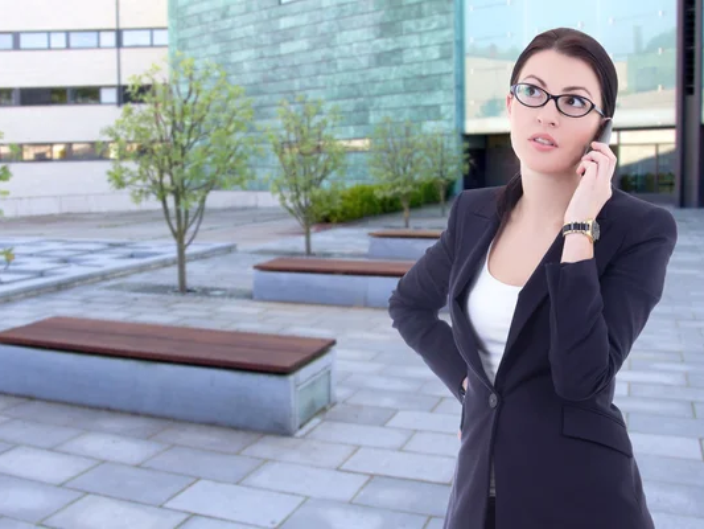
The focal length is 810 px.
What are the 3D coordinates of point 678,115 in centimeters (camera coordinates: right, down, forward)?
(1106, -504, 2749)

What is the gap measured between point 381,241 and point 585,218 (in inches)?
566

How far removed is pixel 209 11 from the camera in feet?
131

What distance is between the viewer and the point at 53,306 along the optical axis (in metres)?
11.6

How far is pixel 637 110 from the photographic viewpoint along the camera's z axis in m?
28.5

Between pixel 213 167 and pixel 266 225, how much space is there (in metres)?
14.1

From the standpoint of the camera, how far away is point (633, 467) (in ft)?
6.19

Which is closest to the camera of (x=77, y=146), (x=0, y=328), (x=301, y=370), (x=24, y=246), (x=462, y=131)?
(x=301, y=370)

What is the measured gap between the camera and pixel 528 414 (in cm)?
186

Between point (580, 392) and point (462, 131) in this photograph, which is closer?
point (580, 392)

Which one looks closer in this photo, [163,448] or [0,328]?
[163,448]

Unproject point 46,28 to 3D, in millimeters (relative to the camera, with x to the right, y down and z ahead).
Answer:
(-15187, -11736, 40164)

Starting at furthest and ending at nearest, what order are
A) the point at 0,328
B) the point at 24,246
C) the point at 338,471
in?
1. the point at 24,246
2. the point at 0,328
3. the point at 338,471

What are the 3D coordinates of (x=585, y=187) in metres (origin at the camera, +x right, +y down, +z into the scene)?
(0.51, -0.17, 1.77)

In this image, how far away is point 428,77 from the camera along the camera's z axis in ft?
106

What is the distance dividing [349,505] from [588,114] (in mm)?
3310

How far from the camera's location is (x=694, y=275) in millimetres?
13502

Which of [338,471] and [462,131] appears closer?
[338,471]

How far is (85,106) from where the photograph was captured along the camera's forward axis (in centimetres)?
4052

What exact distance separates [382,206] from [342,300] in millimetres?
17444

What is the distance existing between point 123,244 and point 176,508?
1611 centimetres

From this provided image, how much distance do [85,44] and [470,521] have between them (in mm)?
42628

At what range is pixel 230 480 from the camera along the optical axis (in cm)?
502
